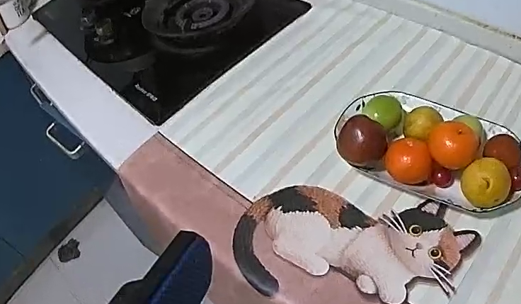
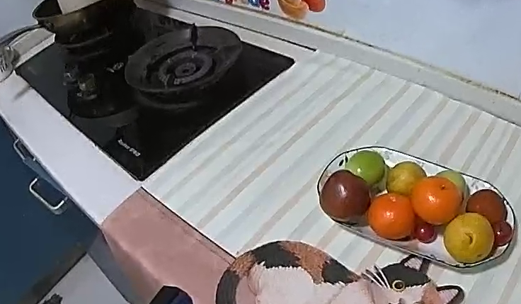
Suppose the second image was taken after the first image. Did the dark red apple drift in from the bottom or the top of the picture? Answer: The top
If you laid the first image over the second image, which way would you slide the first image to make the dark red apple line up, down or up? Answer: Down
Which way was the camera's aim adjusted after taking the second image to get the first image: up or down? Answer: Down
